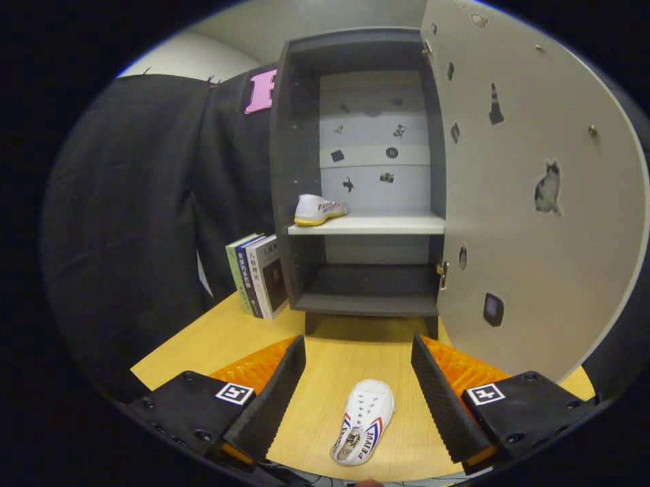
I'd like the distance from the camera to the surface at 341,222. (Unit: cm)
About 47.0cm from the camera.

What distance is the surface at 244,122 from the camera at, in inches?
About 28.8in from the camera.

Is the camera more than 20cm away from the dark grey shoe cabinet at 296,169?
yes

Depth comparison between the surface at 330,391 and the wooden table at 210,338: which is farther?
It would be the wooden table at 210,338.

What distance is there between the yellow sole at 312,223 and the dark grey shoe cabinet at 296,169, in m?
I'd say 0.168m.

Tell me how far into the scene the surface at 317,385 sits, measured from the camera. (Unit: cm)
Approximately 35.1cm.

